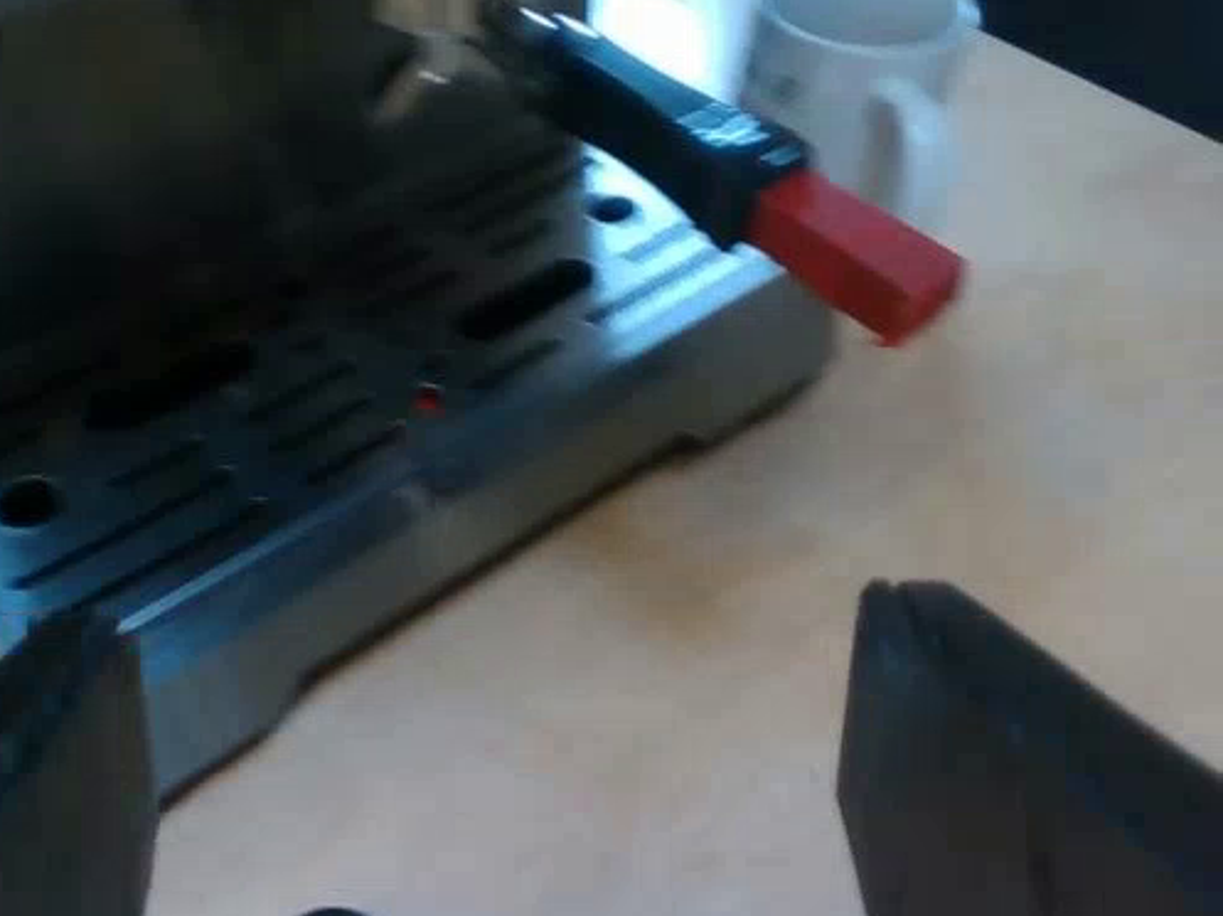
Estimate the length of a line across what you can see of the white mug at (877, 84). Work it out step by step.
Real span ≈ 7.6 cm
Opposite edges: (747, 58), (952, 99)
Apparent span = √((952 - 747)² + (99 - 58)²) = 209 px
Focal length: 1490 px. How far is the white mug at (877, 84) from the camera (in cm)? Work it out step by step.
Depth = focal length · real span / apparent span = 1490 · 7.6 / 209 = 54.2 cm
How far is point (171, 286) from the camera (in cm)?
47.3
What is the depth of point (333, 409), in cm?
43.5
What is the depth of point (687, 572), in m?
0.468
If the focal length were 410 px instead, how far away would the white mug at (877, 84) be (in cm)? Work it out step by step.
Depth = focal length · real span / apparent span = 410 · 7.6 / 209 = 14.9 cm
